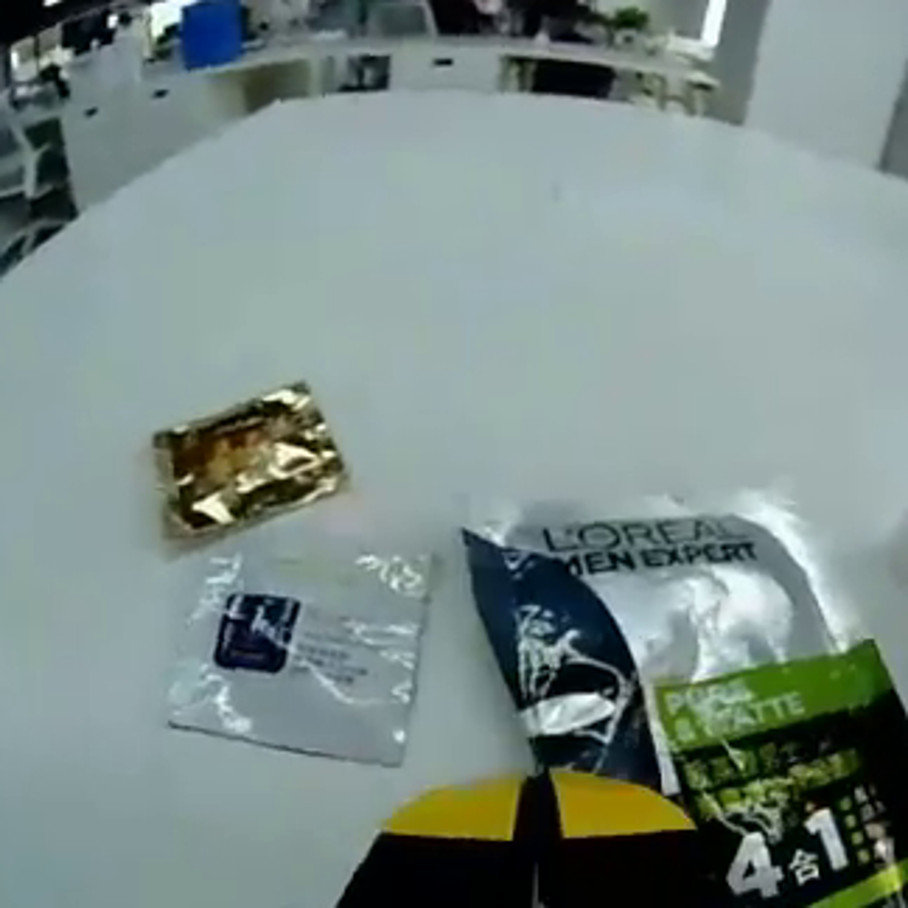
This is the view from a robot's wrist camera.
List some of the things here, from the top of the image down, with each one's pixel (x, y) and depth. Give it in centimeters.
1. green potted plant: [629, 23]; 368.0 cm
2. gold foil sachet: [267, 455]; 19.1 cm
3. silver and blue packet: [295, 640]; 14.8 cm

